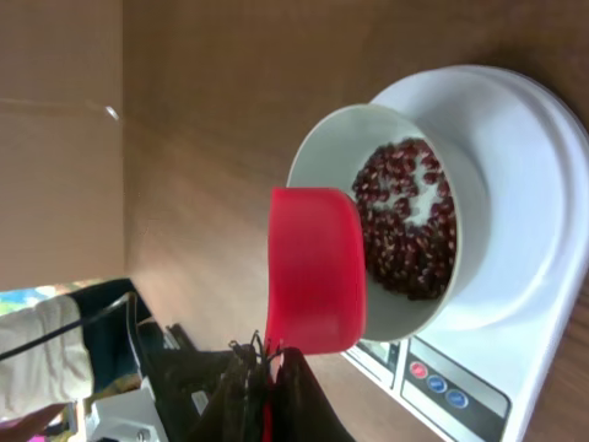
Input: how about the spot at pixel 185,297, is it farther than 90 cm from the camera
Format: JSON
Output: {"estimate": false}
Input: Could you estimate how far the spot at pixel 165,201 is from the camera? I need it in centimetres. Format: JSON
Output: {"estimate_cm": 70.0}
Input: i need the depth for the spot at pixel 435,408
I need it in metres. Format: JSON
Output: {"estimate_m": 0.260}
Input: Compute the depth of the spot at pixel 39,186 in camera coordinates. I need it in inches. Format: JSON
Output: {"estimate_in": 32.8}
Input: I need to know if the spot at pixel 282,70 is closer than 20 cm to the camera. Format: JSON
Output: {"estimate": false}
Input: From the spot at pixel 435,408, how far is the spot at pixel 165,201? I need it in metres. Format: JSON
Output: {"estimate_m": 0.567}
